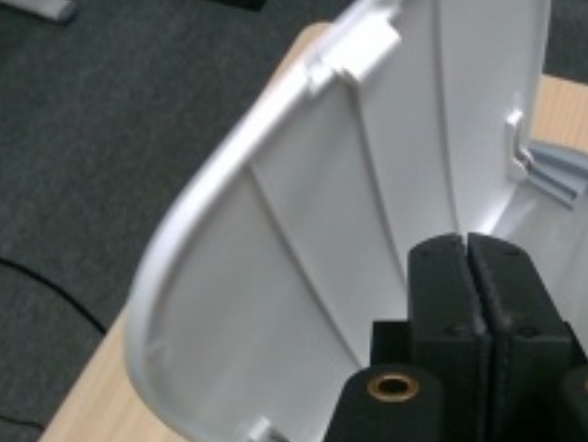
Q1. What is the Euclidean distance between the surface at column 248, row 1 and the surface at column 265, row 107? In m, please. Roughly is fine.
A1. ~1.7 metres

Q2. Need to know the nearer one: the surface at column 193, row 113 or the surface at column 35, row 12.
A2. the surface at column 193, row 113

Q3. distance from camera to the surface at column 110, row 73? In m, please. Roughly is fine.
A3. ~1.7 metres

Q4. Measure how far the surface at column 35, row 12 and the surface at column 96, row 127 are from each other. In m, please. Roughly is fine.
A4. ~0.5 metres

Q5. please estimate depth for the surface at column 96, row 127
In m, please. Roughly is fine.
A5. ~1.6 metres

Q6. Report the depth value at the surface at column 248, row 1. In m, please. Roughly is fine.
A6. ~1.8 metres

